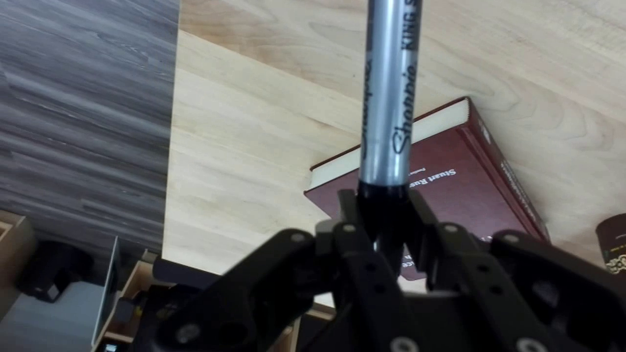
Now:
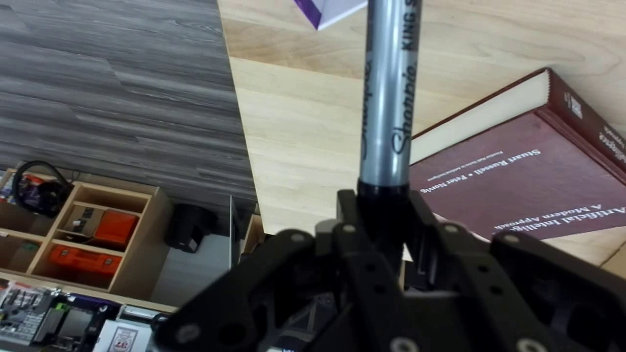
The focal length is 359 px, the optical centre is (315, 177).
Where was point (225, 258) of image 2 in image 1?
[92, 313]
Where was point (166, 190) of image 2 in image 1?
[33, 221]
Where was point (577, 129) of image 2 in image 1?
[487, 152]
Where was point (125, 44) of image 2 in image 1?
[29, 45]
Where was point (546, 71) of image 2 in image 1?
[465, 99]
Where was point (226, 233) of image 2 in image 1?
[100, 282]
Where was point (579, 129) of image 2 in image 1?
[488, 153]
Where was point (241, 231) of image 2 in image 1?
[120, 281]
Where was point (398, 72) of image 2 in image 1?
moved
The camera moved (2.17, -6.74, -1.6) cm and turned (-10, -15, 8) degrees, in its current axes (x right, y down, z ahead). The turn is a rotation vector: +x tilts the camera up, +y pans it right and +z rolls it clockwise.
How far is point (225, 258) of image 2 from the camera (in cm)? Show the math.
Match in image 1: (92, 313)
Lens distortion: small
With the camera's turn undone = (92, 313) rotated by (10, 15, -8) degrees = (227, 254)
Shift in y = 254 - 258 = -4 px, too small to triangulate
Depth by eye ~ 423.8 cm
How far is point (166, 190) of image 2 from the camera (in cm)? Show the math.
Match in image 1: (33, 221)
Lens distortion: small
With the camera's turn undone = (33, 221) rotated by (10, 15, -8) degrees = (167, 183)
Shift in y = 183 - 190 = -7 px, too small to triangulate
Depth by eye ~ 346.3 cm
